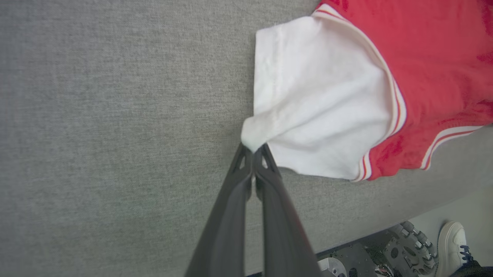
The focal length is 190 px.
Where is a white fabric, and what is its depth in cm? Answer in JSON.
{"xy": [321, 118], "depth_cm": 12.2}
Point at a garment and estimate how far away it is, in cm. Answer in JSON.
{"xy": [374, 87], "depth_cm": 12.9}
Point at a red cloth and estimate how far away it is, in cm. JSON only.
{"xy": [430, 35], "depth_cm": 17.7}
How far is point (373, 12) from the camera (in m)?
0.160
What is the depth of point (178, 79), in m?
0.118
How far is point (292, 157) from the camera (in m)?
0.128
